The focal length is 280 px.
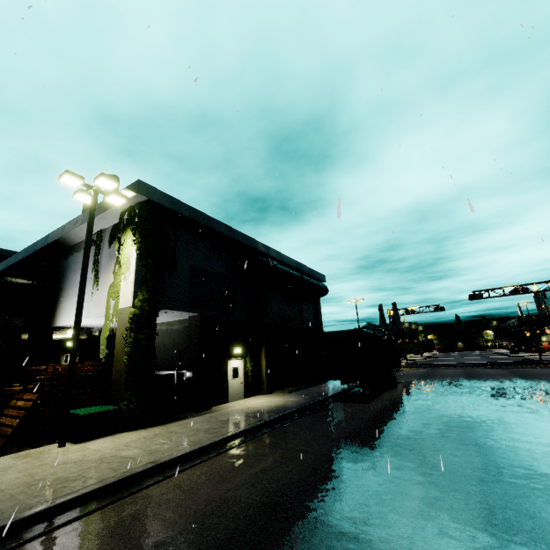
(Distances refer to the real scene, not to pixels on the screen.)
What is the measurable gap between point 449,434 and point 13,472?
12.8 m

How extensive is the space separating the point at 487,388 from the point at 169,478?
20249 millimetres

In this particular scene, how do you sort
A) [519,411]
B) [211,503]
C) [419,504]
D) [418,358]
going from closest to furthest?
[419,504], [211,503], [519,411], [418,358]

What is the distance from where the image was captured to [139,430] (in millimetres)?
10966

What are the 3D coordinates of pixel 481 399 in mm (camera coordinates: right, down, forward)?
(11019, 6644, 15085)

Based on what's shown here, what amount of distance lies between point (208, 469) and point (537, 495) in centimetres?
721

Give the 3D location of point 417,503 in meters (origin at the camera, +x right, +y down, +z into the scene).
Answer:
(2.70, 4.35, 5.33)

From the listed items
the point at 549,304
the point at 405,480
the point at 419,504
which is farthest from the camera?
the point at 549,304

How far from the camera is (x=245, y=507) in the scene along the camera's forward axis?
5.50m

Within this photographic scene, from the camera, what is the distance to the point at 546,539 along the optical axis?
13.8ft

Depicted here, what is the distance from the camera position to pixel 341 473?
6851 millimetres

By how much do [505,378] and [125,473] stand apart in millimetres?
27709

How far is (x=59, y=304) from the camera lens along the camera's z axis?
17.0m

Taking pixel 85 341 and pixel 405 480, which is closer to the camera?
pixel 405 480

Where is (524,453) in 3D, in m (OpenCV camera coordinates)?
(6.60, 4.73, 7.47)

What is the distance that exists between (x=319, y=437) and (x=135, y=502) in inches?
236

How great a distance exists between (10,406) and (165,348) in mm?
7263

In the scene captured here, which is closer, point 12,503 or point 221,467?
point 12,503

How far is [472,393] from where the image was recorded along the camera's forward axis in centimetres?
1683

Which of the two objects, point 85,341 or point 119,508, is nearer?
point 119,508

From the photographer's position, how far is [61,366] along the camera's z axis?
35.6 ft

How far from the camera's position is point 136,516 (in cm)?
538

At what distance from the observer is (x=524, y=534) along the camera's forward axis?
4.33 m
